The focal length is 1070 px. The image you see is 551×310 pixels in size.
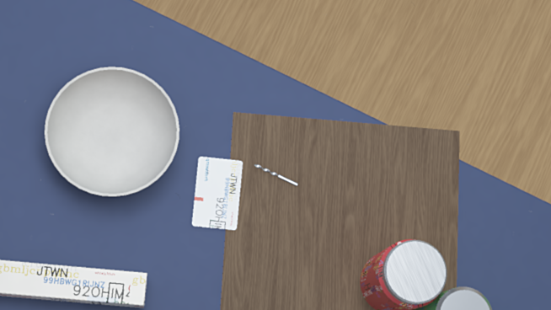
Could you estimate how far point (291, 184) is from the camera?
1306mm

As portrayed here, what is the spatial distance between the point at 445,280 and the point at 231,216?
27.6 cm

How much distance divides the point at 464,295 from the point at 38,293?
0.480m

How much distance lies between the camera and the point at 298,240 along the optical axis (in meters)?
1.295

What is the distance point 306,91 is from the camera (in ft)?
4.389

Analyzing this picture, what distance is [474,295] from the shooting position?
118.0 cm

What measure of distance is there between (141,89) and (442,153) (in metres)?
0.384

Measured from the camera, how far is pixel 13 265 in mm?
1211

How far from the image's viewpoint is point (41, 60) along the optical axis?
130.8 cm

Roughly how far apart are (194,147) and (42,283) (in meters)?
0.246

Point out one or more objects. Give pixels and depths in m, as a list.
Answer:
- bowl [111, 131]: 1.294 m
- jar [403, 277]: 1.165 m
- box [63, 283]: 1.213 m

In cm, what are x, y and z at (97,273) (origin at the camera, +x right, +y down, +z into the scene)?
(-20.4, 13.6, 122.0)

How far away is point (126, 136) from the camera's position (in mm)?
1295

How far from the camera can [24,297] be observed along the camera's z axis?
1.243 metres

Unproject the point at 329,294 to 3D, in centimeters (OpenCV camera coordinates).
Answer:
(6.6, 16.8, 128.5)
